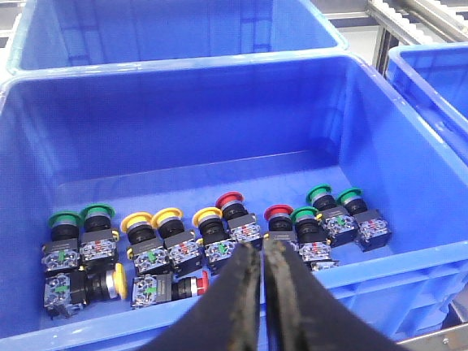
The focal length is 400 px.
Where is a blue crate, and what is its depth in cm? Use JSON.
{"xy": [75, 36], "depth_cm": 70.1}
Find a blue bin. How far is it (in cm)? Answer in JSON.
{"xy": [463, 85], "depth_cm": 61.7}
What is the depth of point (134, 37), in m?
0.734
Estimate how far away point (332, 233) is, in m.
0.479
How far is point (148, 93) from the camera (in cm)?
47.9
